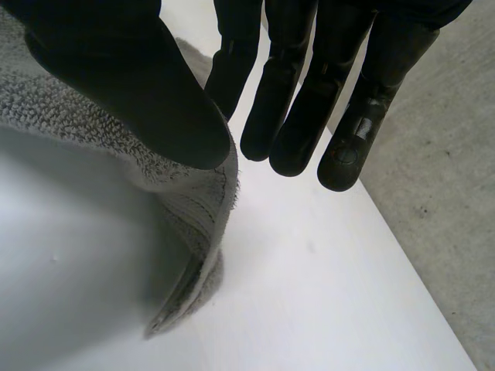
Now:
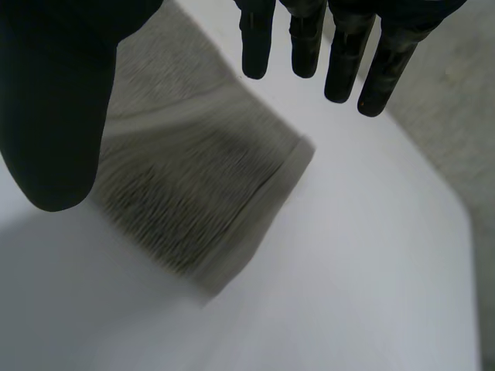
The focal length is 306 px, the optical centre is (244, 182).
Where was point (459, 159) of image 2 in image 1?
out of view
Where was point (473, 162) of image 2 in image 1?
out of view
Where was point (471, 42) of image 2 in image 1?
out of view
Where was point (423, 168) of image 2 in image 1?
out of view
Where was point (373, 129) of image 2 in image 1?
[431, 342]
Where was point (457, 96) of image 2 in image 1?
out of view
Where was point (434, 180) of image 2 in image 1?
out of view
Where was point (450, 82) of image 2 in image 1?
out of view
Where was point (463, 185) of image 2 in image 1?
out of view
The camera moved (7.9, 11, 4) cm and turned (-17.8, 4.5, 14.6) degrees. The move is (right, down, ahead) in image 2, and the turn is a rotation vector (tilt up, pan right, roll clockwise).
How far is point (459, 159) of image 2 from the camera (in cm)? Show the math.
Match in image 1: out of view, so can't triangulate
Depth ≈ 56.8 cm
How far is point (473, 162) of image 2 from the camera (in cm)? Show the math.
Match in image 1: out of view, so can't triangulate
Depth ≈ 55.7 cm
